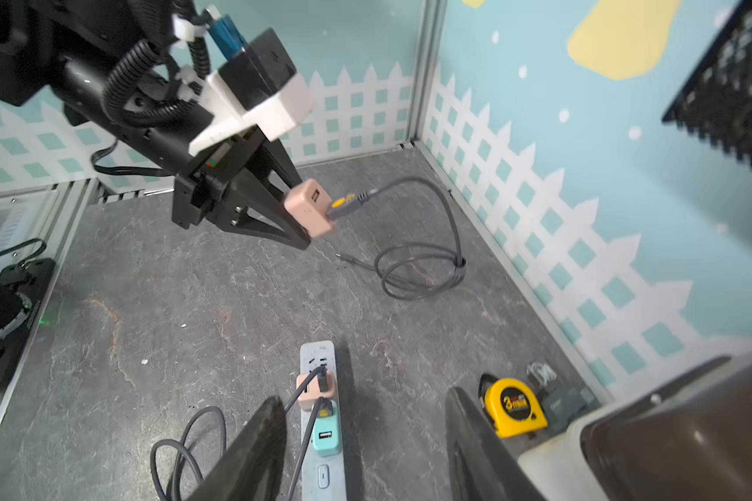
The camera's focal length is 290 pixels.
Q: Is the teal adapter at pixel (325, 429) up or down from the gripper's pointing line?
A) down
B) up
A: A) down
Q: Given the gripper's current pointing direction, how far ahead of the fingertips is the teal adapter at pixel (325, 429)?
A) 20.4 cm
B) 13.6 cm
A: B) 13.6 cm
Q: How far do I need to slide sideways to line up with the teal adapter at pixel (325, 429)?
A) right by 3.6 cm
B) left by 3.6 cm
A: B) left by 3.6 cm
